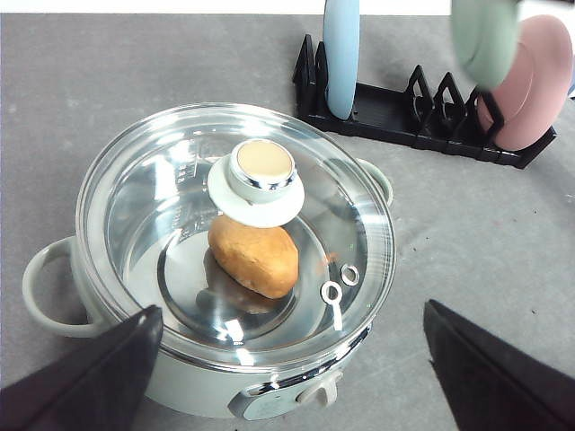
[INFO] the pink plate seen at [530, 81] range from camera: 57.2 cm
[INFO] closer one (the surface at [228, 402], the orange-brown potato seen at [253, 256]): the surface at [228, 402]
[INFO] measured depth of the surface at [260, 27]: 76.4 cm
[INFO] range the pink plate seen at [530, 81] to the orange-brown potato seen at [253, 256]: 48.0 cm
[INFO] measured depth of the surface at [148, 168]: 34.8 cm
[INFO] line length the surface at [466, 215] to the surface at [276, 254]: 36.5 cm
